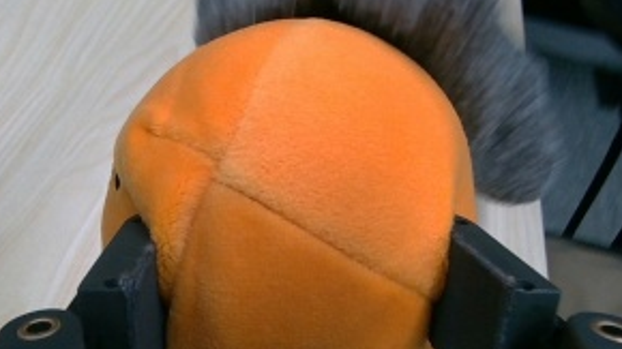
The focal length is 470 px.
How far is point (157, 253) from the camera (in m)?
0.09
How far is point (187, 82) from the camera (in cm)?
9.3
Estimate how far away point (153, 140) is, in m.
0.09
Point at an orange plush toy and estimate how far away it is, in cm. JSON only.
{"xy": [292, 178], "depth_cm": 8.2}
